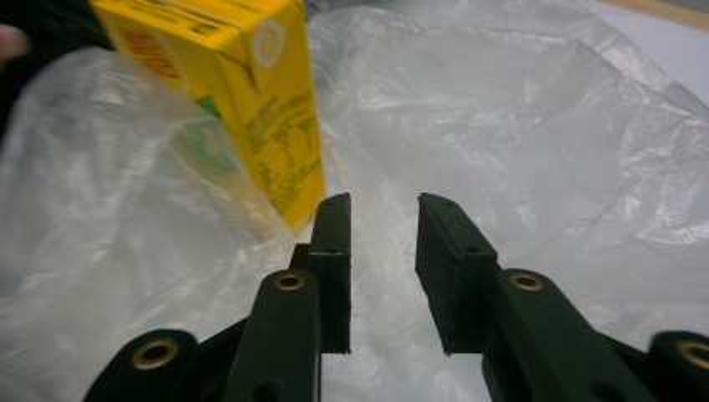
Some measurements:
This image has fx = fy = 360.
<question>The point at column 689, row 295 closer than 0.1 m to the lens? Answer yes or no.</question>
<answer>No.</answer>
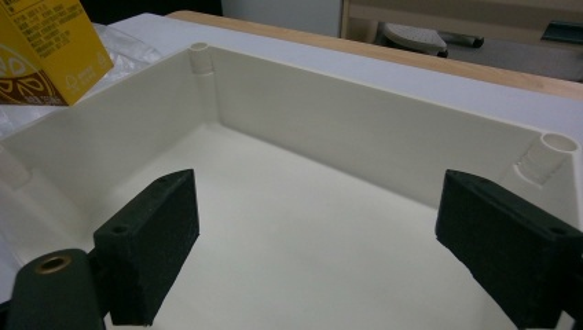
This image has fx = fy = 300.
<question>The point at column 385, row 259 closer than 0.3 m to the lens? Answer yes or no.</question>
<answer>Yes.</answer>
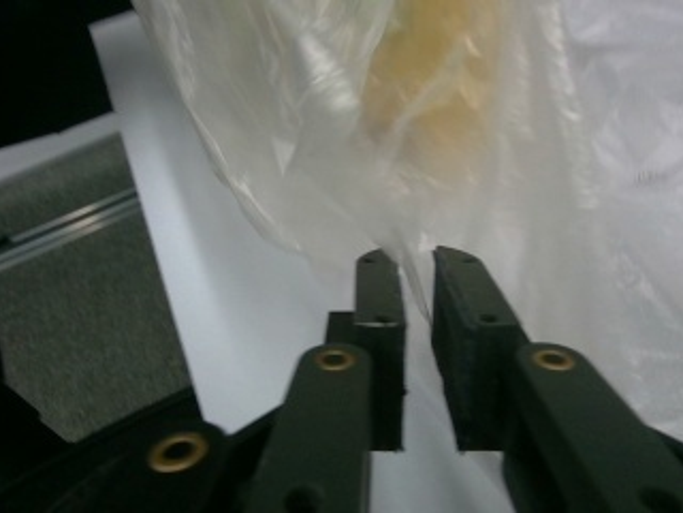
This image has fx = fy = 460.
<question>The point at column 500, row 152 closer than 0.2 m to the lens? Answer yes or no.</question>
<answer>Yes.</answer>
